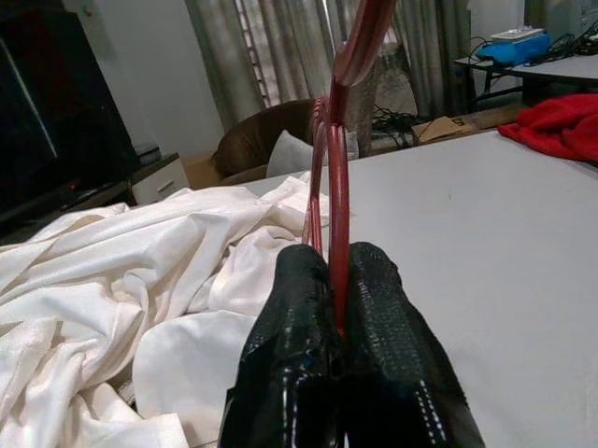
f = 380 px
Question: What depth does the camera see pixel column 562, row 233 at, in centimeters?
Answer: Roughly 34.4 centimeters from the viewpoint.

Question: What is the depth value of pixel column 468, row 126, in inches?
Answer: About 47.7 inches from the camera.

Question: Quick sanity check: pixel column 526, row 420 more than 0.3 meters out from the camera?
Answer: No.

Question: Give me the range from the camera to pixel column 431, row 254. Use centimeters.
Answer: Close to 37.0 centimeters.

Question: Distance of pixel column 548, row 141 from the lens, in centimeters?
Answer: That's 53.2 centimeters.

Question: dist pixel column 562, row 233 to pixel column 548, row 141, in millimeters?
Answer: Approximately 254 millimeters.

